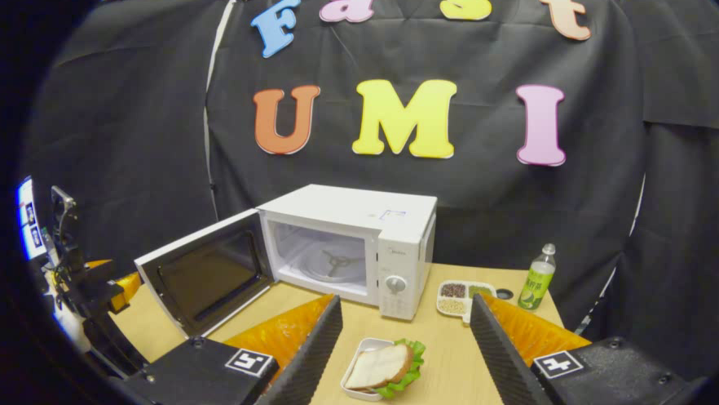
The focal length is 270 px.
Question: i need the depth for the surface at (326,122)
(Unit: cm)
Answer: around 94.4cm

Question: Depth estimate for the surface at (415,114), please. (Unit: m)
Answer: around 0.844m

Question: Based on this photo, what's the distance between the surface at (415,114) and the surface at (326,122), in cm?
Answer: around 33.4cm

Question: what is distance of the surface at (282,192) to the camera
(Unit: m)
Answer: around 1.092m

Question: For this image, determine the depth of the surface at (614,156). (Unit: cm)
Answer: around 57.5cm

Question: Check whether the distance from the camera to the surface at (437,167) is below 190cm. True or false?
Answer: true

